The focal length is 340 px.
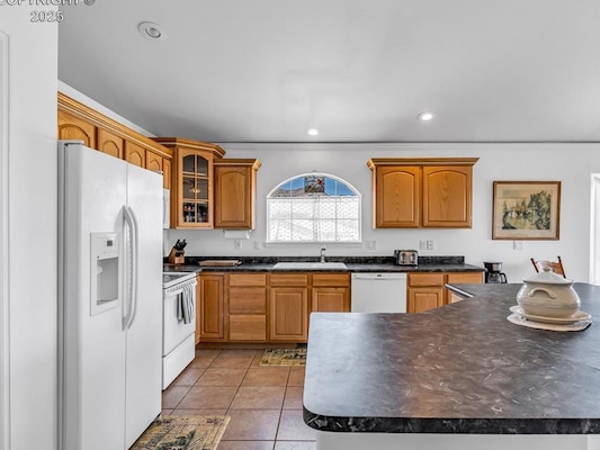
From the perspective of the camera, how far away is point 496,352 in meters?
1.05

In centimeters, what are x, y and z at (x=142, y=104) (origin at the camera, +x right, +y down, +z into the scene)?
(-157, -121, 351)

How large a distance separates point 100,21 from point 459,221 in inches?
153

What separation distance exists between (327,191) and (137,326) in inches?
113

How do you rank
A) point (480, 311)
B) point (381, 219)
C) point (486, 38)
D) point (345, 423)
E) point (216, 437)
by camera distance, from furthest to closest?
point (381, 219) > point (486, 38) > point (216, 437) > point (480, 311) > point (345, 423)

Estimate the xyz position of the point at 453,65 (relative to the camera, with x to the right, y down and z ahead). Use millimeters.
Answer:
(1327, -1378, 2929)

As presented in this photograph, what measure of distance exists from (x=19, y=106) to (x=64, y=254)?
666 mm

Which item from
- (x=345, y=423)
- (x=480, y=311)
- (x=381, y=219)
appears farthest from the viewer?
(x=381, y=219)

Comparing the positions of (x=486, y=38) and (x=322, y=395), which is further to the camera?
(x=486, y=38)

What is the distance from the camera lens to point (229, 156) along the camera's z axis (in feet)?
14.6

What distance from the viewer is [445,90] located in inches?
129

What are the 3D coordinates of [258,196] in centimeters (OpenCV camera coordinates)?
(-52, -37, 443)

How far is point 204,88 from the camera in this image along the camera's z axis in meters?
3.29

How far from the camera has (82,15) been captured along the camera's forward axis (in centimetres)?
247

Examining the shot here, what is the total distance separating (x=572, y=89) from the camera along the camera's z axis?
3203 millimetres

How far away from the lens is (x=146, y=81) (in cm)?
317

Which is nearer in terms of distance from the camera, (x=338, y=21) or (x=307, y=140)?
(x=338, y=21)

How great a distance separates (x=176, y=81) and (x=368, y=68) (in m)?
1.74

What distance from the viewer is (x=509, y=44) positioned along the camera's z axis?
268cm

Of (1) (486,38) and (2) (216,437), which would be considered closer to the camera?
(2) (216,437)

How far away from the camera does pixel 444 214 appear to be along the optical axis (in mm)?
4018

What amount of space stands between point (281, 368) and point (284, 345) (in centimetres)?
55

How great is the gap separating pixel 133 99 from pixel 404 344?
11.2 feet
